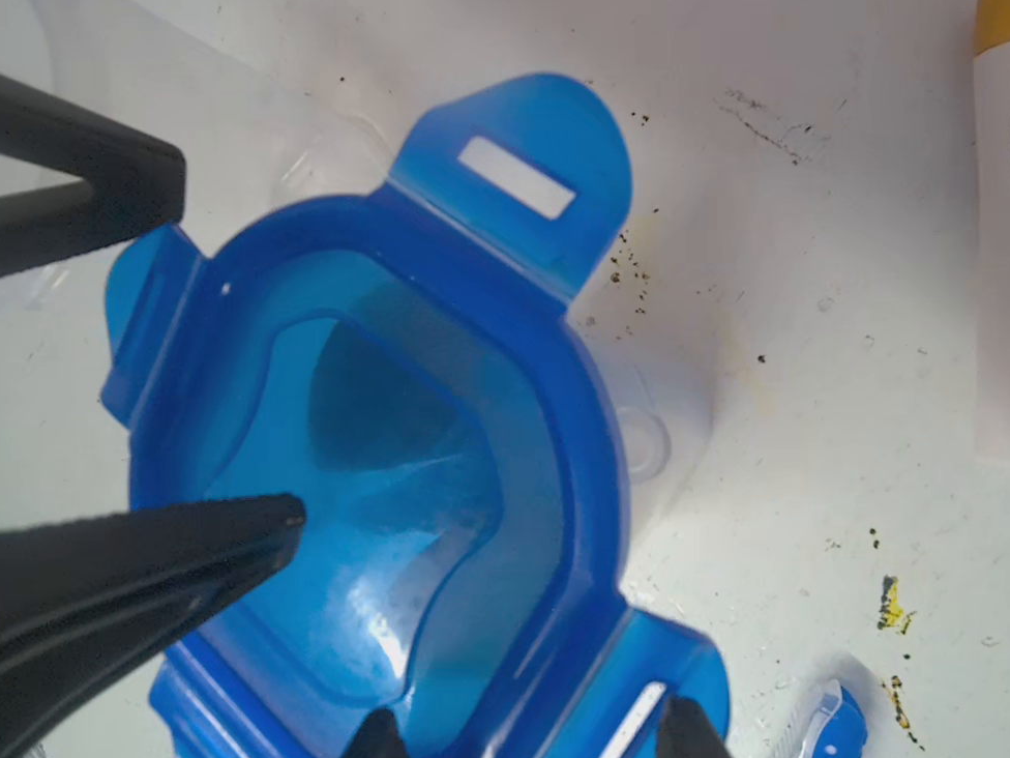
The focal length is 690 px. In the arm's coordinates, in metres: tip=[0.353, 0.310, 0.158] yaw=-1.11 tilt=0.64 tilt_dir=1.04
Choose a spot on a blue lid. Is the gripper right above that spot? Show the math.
Blue lid: at (356, 361)
Spot straight below the gripper: (501, 739)
Offset right in the image ~ -0.024 m
Offset up in the image ~ 0.050 m
Image right, in the arm's axes = (cos(yaw), sin(yaw)) = (cos(-1.11), sin(-1.11)) = (0.445, -0.896)
Image up, in the arm's axes = (-sin(yaw), cos(yaw)) = (0.896, 0.445)
Move = offset right * image right + offset up * image up = -0.024 * (0.445, -0.896) + 0.050 * (0.896, 0.445) = (0.034, 0.044) m
Target = tip + move = (0.353, 0.310) + (0.034, 0.044) = (0.387, 0.354) m
Distance to move = sqrt(0.034**2 + 0.044**2) = 0.056 m
Lined up (within 0.02 m)? 0.056 >= 0.02, so no
